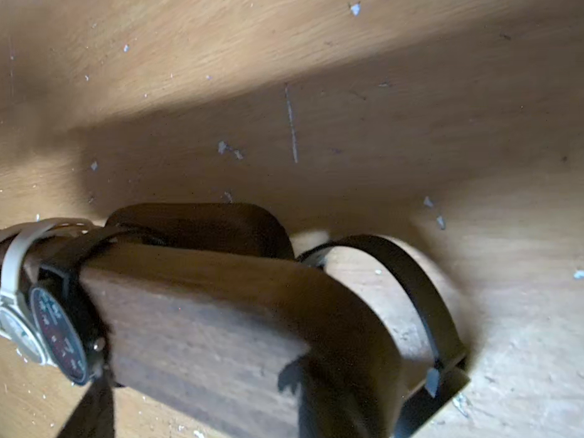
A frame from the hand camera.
What's the depth to the spot at (27, 396) in centimetres? Answer in JSON.
Answer:
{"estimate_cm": 39.4}
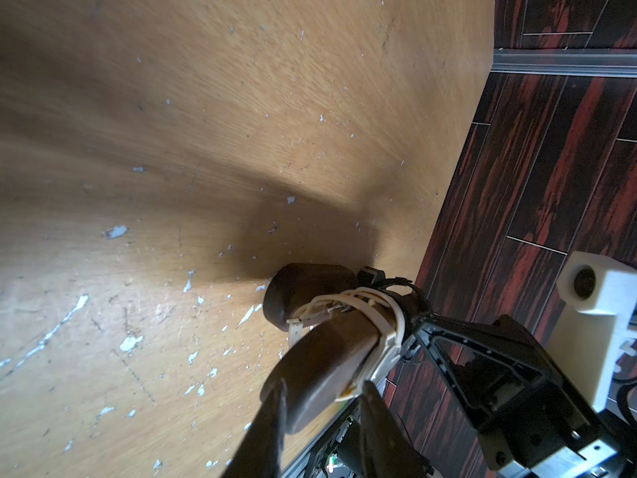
What's the depth to the spot at (306, 34) in centimetres? Answer in JSON.
Answer:
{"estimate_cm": 15.5}
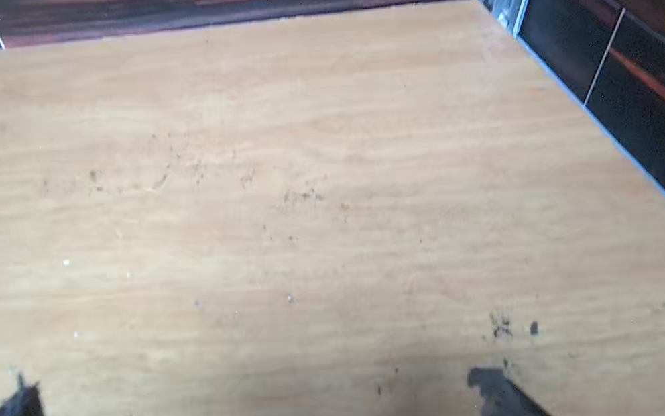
What's the depth to the spot at (369, 94) in centimetres? Answer in JSON.
Answer:
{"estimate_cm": 33.3}
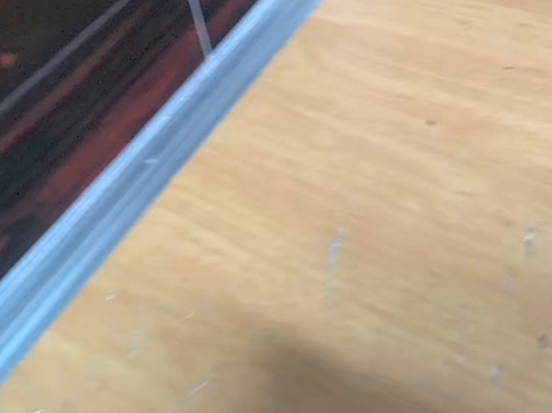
What's the depth to the spot at (45, 144) in centimetres? Answer in JSON.
Answer:
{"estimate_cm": 29.8}
